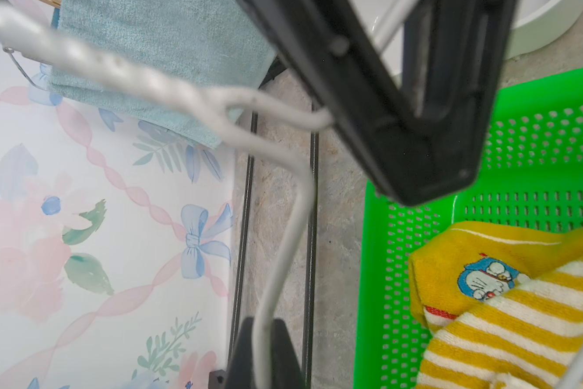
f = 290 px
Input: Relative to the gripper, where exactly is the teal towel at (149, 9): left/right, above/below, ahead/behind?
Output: Left: 6.4 inches, then up: 3.2 inches, then forward: 14.6 inches
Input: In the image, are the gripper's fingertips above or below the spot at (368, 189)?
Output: Below
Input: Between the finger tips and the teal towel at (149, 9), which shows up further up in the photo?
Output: The teal towel at (149, 9)
